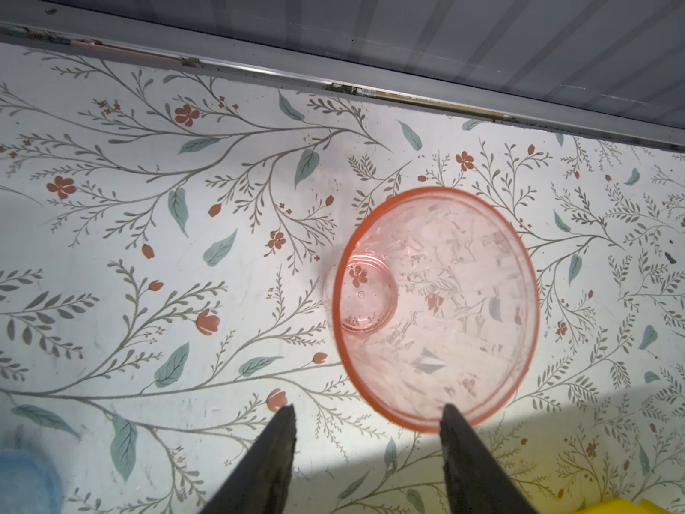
The photo places point (66, 345) at a depth of 204 mm.
The distance between the lens and point (560, 486) is 255 mm.
Measured point to point, point (83, 73) and point (203, 261) are 148 mm apart.
